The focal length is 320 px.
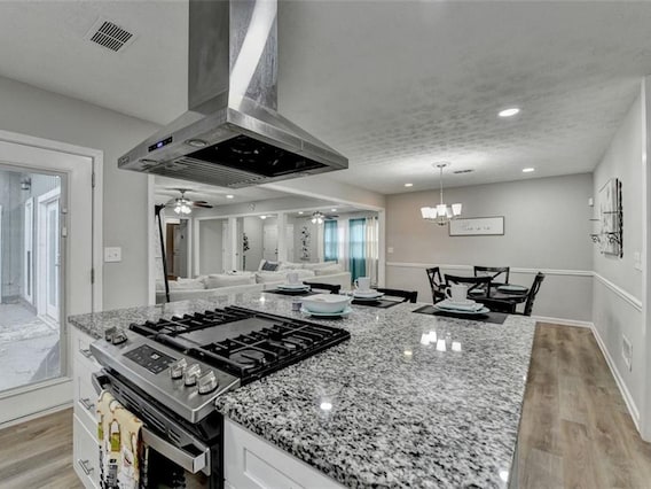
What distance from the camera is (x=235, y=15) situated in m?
1.28

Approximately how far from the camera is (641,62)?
2050 mm

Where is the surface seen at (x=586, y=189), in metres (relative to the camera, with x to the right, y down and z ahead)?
(4.07, -0.85, 5.07)

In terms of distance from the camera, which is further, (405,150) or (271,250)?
(271,250)

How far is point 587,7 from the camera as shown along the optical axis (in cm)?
159

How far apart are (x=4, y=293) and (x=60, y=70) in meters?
1.58

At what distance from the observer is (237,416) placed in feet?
2.39

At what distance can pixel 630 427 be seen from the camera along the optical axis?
2310 mm

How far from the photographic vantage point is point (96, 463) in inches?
52.3

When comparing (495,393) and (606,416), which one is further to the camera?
(606,416)

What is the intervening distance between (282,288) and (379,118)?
1.78m

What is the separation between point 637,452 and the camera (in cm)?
205

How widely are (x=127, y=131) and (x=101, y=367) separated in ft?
7.54

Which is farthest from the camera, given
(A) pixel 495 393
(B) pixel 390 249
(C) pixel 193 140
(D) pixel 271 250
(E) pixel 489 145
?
(D) pixel 271 250

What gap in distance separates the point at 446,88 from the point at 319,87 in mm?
949

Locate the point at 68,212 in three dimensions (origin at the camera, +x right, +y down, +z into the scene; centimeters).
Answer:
(-201, -25, 248)

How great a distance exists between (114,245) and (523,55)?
3.34m

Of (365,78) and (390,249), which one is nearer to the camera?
(365,78)

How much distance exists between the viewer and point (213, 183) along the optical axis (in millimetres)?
1869

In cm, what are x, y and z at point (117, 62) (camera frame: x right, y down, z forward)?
(-134, -117, 206)

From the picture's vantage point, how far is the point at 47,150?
7.77ft

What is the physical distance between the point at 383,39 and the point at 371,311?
5.05ft

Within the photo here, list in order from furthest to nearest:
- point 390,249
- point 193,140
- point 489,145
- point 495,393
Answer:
point 390,249
point 489,145
point 193,140
point 495,393
